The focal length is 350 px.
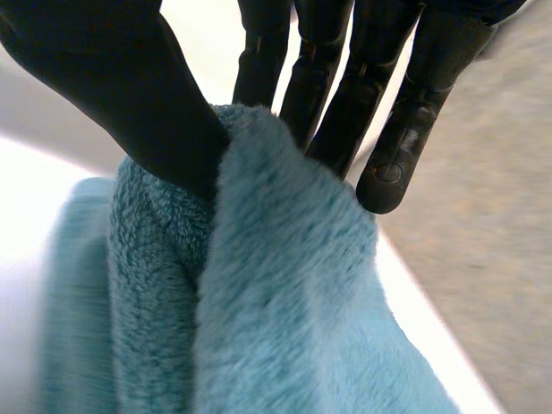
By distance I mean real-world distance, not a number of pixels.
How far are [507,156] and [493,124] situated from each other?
0.243 feet

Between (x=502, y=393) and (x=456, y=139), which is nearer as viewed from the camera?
(x=502, y=393)

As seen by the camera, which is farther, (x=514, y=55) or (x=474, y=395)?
(x=514, y=55)

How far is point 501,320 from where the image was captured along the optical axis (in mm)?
548

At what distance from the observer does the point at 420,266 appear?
66.3 cm

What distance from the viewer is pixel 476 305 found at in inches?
22.75

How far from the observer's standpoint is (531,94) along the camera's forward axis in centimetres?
63.3

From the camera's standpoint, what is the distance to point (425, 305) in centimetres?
59.7

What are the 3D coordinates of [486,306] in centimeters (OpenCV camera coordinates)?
(33.8, 16.0, 56.9)

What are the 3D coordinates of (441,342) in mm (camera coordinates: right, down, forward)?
(245, 201, 524)

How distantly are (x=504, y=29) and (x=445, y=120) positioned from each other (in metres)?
0.21

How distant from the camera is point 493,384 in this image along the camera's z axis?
1.730 ft

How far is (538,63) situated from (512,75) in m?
0.04

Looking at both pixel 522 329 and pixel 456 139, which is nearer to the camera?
pixel 522 329

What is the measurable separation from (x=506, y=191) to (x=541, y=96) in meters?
0.18

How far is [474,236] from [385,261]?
6.56 inches

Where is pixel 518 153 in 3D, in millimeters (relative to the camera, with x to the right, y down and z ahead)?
(423, -94, 615)

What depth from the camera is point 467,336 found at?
0.57 meters

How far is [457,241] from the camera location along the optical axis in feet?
2.08

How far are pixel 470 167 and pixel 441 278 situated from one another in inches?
8.52

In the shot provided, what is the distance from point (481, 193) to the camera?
63.4 centimetres
